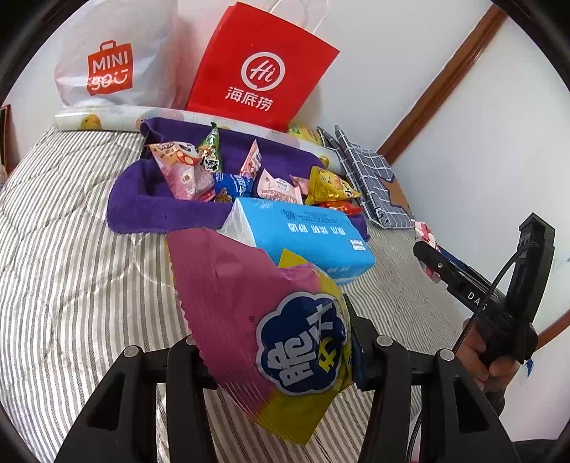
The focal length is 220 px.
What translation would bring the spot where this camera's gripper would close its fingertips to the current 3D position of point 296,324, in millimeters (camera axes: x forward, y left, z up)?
(-59, -2, 6)

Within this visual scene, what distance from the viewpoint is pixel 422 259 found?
194 mm

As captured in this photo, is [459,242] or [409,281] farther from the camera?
[459,242]

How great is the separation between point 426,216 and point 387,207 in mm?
249

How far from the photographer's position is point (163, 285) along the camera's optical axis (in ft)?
0.536

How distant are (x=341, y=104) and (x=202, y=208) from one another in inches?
21.98

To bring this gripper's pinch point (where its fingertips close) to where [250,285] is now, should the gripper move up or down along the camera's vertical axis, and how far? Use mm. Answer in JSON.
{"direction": "up", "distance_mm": 21}

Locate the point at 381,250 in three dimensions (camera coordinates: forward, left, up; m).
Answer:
(0.394, -0.174, -0.016)

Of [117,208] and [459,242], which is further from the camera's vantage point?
[459,242]

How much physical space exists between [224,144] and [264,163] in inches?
3.18

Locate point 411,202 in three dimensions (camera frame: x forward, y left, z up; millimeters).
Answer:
(679, -428, 140)

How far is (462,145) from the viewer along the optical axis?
0.493 meters

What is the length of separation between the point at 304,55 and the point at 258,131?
0.183 meters

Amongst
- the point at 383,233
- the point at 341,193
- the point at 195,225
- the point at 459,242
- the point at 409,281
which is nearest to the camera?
the point at 195,225

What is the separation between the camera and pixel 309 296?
0.075 m

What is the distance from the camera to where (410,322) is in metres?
0.301

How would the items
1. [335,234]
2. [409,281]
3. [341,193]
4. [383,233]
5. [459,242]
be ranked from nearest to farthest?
1. [335,234]
2. [341,193]
3. [409,281]
4. [383,233]
5. [459,242]

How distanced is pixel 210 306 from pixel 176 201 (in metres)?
0.148

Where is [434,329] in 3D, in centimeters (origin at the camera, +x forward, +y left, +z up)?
(32.1, -26.9, -16.3)

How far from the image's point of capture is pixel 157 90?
0.253 metres

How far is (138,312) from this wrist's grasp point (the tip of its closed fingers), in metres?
0.121

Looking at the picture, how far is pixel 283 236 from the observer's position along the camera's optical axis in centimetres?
18.6

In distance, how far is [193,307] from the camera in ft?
0.218

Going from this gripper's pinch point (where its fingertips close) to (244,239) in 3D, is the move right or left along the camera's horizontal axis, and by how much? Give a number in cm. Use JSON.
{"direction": "left", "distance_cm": 3.8}

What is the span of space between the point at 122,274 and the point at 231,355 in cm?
14.8

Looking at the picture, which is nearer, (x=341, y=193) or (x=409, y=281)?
(x=341, y=193)

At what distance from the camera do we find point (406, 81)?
49.2cm
